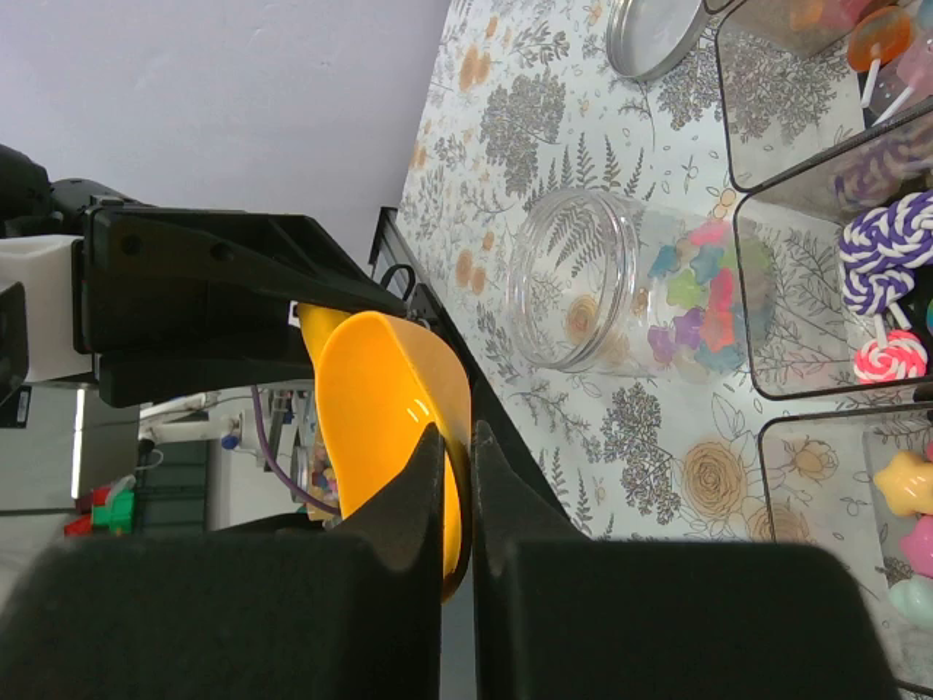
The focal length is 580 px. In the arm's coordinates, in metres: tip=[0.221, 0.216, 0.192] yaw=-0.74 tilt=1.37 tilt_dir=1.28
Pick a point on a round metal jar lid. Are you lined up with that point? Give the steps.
Round metal jar lid: at (649, 32)
Spot straight below the gripper: (873, 446)
Gap right in the image: about -0.092 m
Gap up in the image: about 0.261 m
Image right, in the arm's axes = (cos(yaw), sin(yaw)) = (cos(-0.74), sin(-0.74)) = (0.738, -0.674)
Image up, in the arm's axes = (-sin(yaw), cos(yaw)) = (0.674, 0.738)
Move = gap right * image right + gap up * image up = -0.092 * (0.738, -0.674) + 0.261 * (0.674, 0.738) = (0.108, 0.255) m
New position = tip + move = (0.221, 0.216) + (0.108, 0.255) = (0.329, 0.471) m
Length of the move = sqrt(0.108^2 + 0.255^2) = 0.277 m
Lined up (within 0.02 m)? 0.277 >= 0.02, so no
